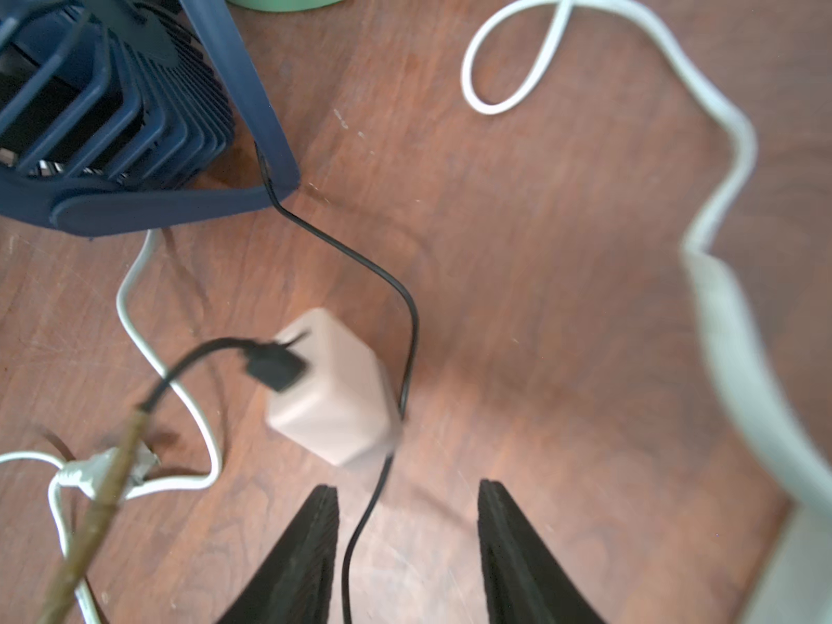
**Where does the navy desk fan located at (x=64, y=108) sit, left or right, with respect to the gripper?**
The answer is left.

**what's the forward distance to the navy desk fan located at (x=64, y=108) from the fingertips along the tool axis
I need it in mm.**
64 millimetres or so.

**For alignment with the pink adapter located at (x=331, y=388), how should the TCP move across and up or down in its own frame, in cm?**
In gripper coordinates, pointing the fingers straight at the pink adapter located at (x=331, y=388) calls for a shift of 2.6 centimetres left and 2.1 centimetres up.

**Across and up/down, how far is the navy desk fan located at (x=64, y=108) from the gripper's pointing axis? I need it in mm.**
The sideways and vertical offset from the gripper's axis to the navy desk fan located at (x=64, y=108) is 115 millimetres left and 92 millimetres up.

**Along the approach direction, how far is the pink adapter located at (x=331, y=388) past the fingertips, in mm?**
22 millimetres more.

